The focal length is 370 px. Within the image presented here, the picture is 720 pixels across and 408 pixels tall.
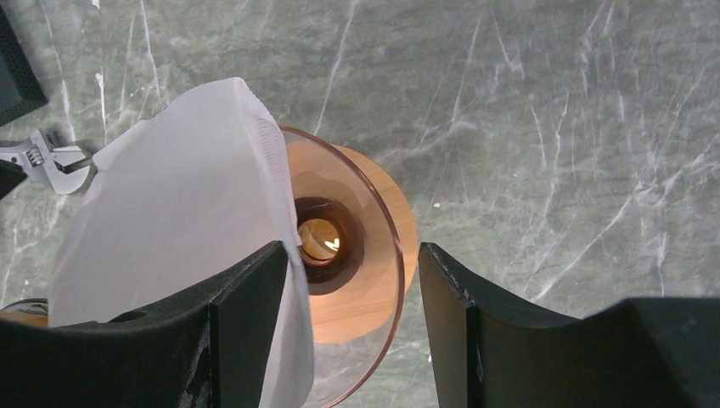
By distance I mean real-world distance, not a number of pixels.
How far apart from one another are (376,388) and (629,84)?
37.1 cm

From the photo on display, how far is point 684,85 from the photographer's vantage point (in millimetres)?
315

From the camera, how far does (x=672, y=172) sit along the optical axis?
0.325 meters

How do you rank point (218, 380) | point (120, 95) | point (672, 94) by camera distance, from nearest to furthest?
point (218, 380), point (672, 94), point (120, 95)

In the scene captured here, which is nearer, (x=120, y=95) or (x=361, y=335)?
(x=361, y=335)

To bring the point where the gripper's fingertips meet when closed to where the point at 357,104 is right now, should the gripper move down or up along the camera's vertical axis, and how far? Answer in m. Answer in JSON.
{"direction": "up", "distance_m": 0.109}

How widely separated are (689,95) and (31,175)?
62.3 centimetres

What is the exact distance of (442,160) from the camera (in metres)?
0.341

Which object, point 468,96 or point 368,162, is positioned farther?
point 468,96

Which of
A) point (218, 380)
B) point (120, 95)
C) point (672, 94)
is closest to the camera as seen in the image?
point (218, 380)

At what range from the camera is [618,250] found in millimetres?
337

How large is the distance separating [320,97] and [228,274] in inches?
10.57

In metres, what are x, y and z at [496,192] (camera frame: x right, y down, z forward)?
(0.120, -0.009, 0.341)

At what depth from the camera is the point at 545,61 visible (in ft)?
1.056

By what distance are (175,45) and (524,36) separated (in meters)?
0.322

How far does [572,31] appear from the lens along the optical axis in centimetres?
31.7

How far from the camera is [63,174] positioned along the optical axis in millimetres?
360

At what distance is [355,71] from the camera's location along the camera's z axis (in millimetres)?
338

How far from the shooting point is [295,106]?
1.137 feet

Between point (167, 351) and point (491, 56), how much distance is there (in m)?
0.338

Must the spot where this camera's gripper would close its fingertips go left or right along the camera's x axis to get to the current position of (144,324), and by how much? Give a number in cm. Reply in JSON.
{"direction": "left", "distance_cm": 3.4}

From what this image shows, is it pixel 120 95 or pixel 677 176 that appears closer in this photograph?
pixel 677 176

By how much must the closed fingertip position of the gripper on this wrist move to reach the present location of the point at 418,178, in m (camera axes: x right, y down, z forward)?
(0.054, -0.041, 0.196)

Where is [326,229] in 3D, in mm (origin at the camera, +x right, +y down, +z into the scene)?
(-24, 17, 225)

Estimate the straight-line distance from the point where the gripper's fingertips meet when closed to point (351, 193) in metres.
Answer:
0.064

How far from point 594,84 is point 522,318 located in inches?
12.97

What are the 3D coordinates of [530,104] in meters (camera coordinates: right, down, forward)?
(0.146, -0.088, 0.328)
